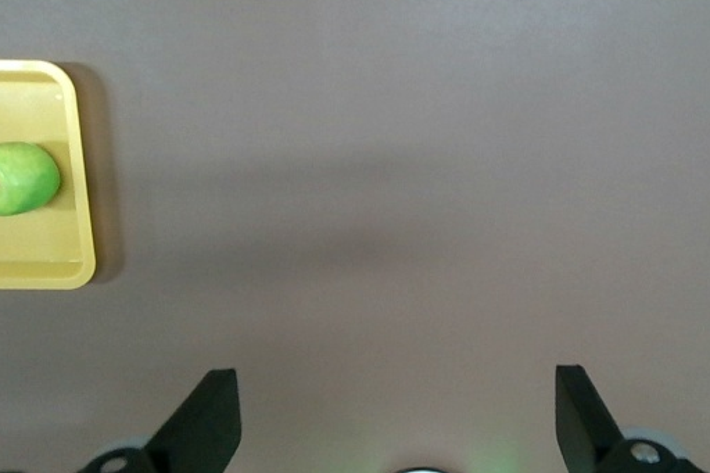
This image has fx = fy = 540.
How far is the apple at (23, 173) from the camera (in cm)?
59.6
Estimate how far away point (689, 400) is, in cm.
69.1
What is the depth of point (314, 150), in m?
0.623
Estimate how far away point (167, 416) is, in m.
0.699
